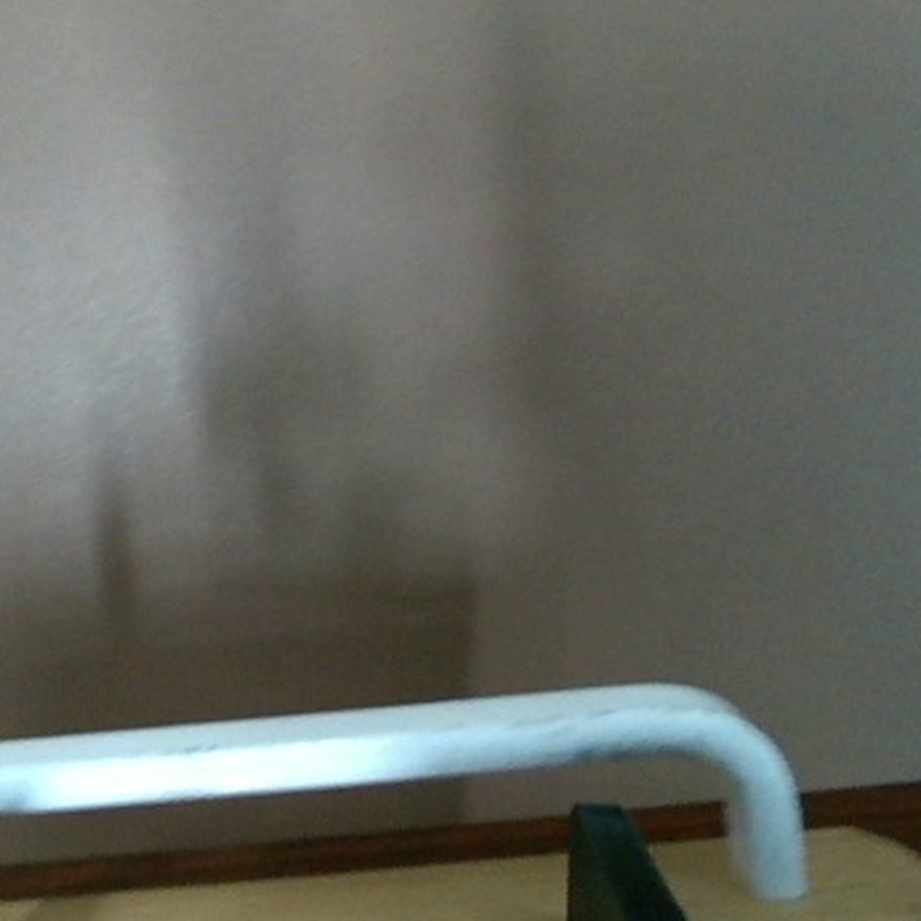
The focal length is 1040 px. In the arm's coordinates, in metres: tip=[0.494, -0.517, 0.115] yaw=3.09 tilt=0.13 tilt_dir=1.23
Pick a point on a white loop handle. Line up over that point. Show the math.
White loop handle: at (480, 736)
Going straight down, the gripper lands at: (311, 576)
Gap right in the picture ≈ 0.034 m
Gap up in the picture ≈ 0.015 m, after correcting for the viewing angle (in raw pixels, the point is below the landing spot)
Picture right, in the arm's axes = (cos(yaw), sin(yaw)) = (cos(3.09), sin(3.09)) = (-0.999, 0.052)
Picture up, in the arm's axes = (-sin(yaw), cos(yaw)) = (-0.052, -0.999)
Move = gap right × picture right + gap up × picture up = 0.034 × (-0.999, 0.052) + 0.015 × (-0.052, -0.999) = (-0.035, -0.013) m
New position = tip + move = (0.494, -0.517) + (-0.035, -0.013) = (0.459, -0.530) m
Distance to move = √((-0.035)² + (-0.013)²) = 0.037 m
Lined up before the move (within 0.02 m)? 0.037 ≥ 0.02, so no
